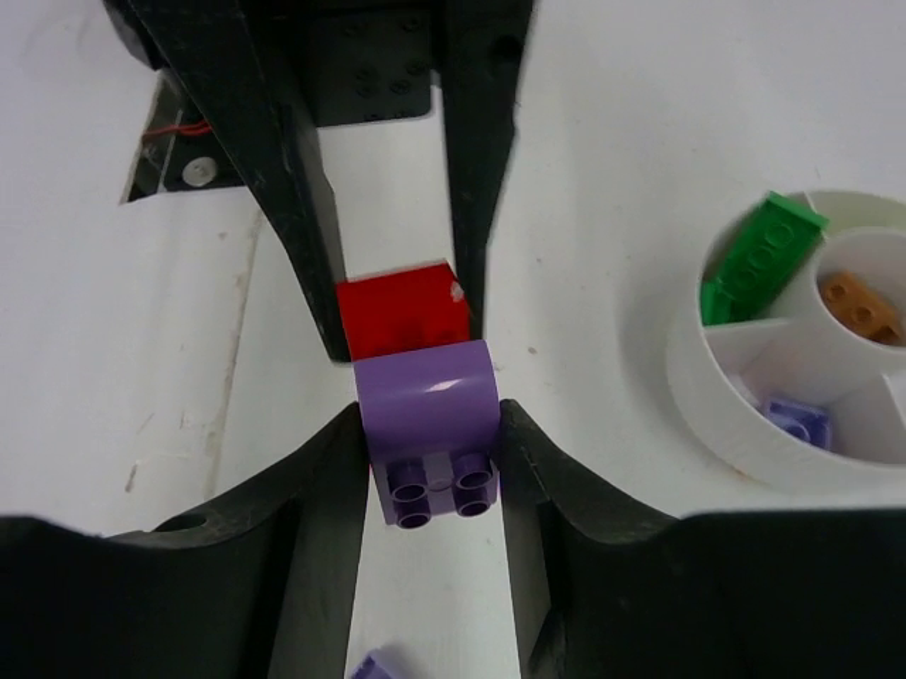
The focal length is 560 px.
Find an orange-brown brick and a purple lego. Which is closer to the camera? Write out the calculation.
Orange-brown brick: pixel (864, 311), depth ≈ 26.5 cm
Purple lego: pixel (429, 403), depth ≈ 12.7 cm
Compare the depths: 12.7 < 26.5
Answer: purple lego
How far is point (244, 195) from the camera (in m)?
0.45
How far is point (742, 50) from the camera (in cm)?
46.3
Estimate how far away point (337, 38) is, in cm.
14.2
